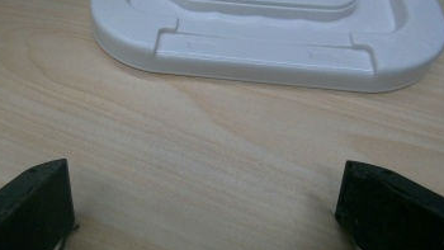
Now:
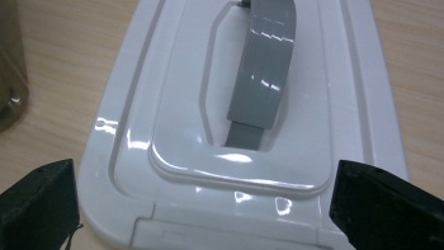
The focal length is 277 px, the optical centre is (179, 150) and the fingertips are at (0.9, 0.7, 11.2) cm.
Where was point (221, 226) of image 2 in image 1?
[250, 36]
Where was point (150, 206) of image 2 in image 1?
[173, 20]
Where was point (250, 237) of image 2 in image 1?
[282, 43]
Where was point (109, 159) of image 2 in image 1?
out of view
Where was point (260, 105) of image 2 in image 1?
out of view
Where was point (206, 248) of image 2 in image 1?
[237, 52]
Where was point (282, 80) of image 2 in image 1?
out of view
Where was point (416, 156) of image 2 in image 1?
out of view
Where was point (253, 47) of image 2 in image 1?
out of view
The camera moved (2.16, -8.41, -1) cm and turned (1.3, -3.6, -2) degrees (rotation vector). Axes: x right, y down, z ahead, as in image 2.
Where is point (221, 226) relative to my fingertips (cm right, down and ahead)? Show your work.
Match in image 1: (250, 36)
Lens distortion: small
Without the rotation = (250, 36) rotated by (-1.3, 3.6, 2) degrees = (272, 44)
Shift in y = 44 - 226 = -182 px
Pixels from centre = 44 - 150 = -106 px
Depth = (focal length * move down - pixels from centre * move ahead) / shift = (277 * (-8.41) - (-106) * (-1)) / (-182) = (-2329.57 - 106) / (-182) = -2435.57 / (-182) = 13.4 cm
Right of the camera = (x - centre x) * depth / focal length = (221 - 179) * 13.4 / 277 = 2.0 cm
Down from the camera = (y - centre y) * depth / focal length = (226 - 150) * 13.4 / 277 = 3.7 cm
Offset = (right, down, depth) - fingertips = (2.0, 3.7, 13.4) - (0.9, 0.7, 11.2) = (1.1, 3.0, 2.2) cm
Would the fingertips close on that exact spot? no
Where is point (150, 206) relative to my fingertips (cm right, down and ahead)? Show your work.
Match in image 1: (173, 20)
Lens distortion: small
Without the rotation = (173, 20) rotated by (-1.3, 3.6, 2) degrees = (195, 28)
Shift in y = 28 - 206 = -178 px
Pixels from centre = 28 - 150 = -122 px
Depth = (focal length * move down - pixels from centre * move ahead) / shift = (277 * (-8.41) - (-122) * (-1)) / (-178) = (-2329.57 - 122) / (-178) = -2451.57 / (-178) = 13.8 cm
Right of the camera = (x - centre x) * depth / focal length = (150 - 179) * 13.8 / 277 = -1.4 cm
Down from the camera = (y - centre y) * depth / focal length = (206 - 150) * 13.8 / 277 = 2.8 cm
Offset = (right, down, depth) - fingertips = (-1.4, 2.8, 13.8) - (0.9, 0.7, 11.2) = (-2.3, 2.1, 2.6) cm
Would the fingertips close on that exact spot? no
